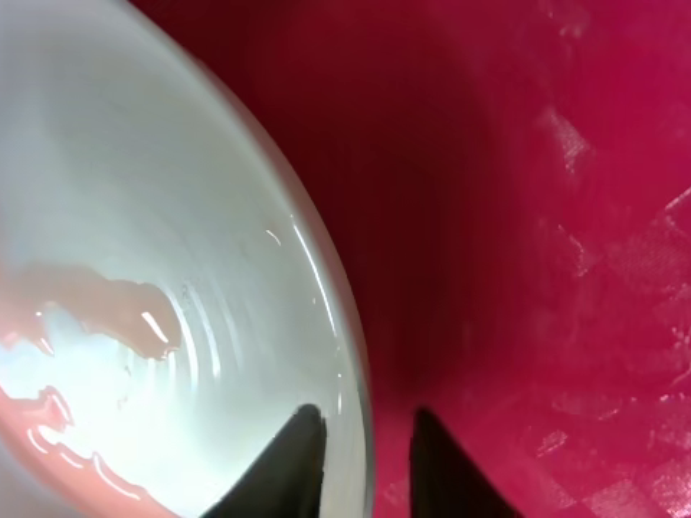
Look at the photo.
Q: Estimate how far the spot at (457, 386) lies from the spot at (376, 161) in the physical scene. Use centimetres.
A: 4.9 cm.
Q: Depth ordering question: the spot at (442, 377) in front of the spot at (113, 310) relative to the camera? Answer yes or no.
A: Yes.
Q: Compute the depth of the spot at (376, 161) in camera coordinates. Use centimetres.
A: 8.9 cm.
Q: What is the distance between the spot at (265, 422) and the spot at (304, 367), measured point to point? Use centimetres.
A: 2.1 cm.
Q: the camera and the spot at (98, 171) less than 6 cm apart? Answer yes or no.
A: No.
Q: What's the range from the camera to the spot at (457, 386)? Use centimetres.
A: 9.8 cm.
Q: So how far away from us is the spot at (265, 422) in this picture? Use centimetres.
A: 11.4 cm.
